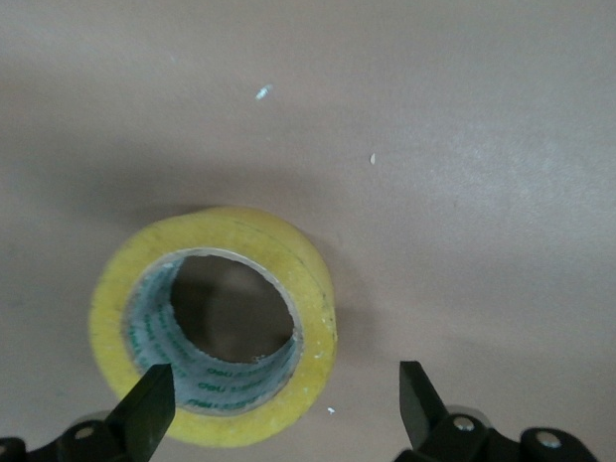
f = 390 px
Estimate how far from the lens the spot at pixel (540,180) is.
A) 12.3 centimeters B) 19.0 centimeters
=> B
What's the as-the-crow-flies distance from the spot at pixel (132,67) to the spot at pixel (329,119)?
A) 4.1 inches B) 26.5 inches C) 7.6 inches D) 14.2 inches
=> A
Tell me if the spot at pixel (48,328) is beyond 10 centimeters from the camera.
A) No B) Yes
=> B
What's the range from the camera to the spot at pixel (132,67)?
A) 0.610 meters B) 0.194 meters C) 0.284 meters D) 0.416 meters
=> B
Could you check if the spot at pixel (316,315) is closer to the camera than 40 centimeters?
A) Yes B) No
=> A
